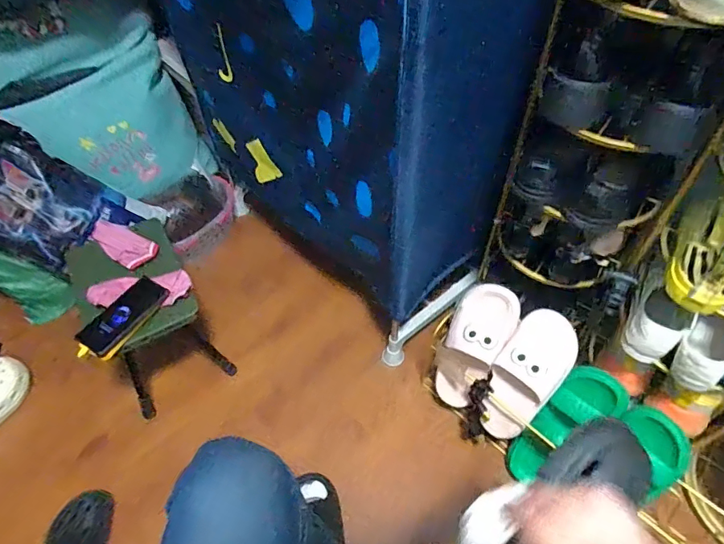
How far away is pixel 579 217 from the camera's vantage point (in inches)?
29.20

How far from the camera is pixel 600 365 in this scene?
2.819 ft

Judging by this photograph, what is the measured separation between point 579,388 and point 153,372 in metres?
0.86

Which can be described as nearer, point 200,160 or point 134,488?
point 134,488

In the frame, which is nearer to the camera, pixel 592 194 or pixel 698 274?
pixel 698 274

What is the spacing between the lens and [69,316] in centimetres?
111.3

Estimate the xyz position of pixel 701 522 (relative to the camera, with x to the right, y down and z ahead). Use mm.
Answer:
(592, 437, 817)

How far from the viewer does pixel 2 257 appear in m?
1.02

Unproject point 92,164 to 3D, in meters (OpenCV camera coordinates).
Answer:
(-0.622, -0.248, 1.080)

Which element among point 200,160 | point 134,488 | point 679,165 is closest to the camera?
point 679,165

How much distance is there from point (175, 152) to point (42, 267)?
0.44 meters

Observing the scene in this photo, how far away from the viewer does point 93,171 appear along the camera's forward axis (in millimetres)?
1076

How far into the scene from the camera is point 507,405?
85.5 cm

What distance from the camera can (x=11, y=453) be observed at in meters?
0.94

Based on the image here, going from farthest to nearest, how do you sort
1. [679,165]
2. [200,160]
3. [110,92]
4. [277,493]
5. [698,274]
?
[200,160] > [110,92] > [679,165] > [698,274] > [277,493]

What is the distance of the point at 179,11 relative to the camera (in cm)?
85.6

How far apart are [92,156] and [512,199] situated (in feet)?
3.06

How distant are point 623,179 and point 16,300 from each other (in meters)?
1.28

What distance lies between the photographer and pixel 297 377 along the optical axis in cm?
105.7

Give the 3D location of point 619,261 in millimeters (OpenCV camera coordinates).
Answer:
(455, -19, 829)

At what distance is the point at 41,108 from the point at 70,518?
793 millimetres

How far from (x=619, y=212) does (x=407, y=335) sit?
488mm
